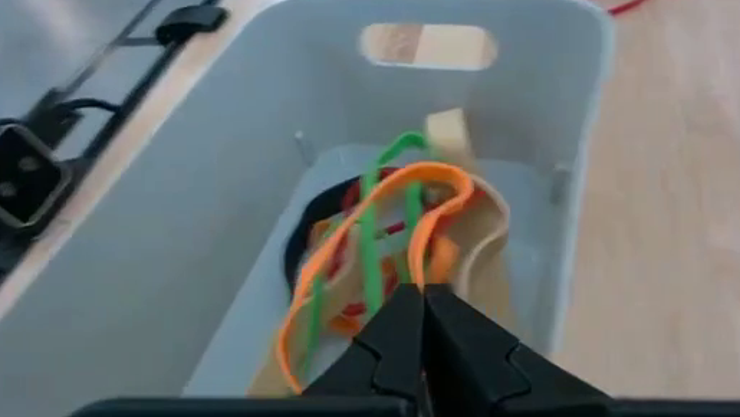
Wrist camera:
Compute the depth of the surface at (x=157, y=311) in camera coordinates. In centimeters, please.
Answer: 16.9 cm
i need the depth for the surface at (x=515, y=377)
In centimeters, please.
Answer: 6.3 cm
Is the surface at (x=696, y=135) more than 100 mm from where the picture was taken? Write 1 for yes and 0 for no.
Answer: 1
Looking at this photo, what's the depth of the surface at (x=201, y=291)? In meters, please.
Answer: 0.189 m
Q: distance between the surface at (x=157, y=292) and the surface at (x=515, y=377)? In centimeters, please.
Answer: 14.4 cm
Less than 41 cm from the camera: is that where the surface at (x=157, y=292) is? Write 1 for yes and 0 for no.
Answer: 1
